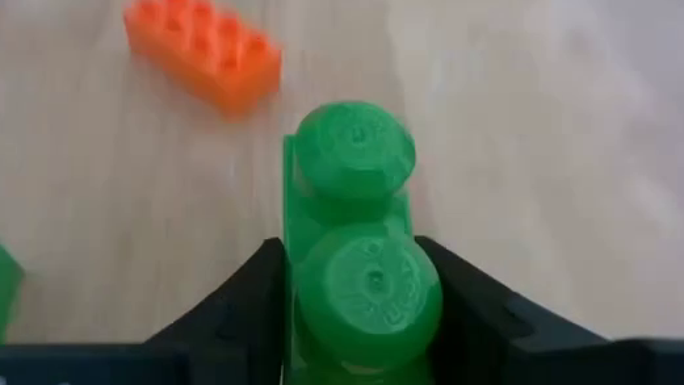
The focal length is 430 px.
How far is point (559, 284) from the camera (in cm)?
15.0
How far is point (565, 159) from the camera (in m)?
0.19
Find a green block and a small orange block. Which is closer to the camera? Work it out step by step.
Green block: pixel (365, 291), depth ≈ 7.3 cm
Small orange block: pixel (218, 55), depth ≈ 16.4 cm
Comparison: 7.3 < 16.4
Closer: green block
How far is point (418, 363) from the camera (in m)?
0.08
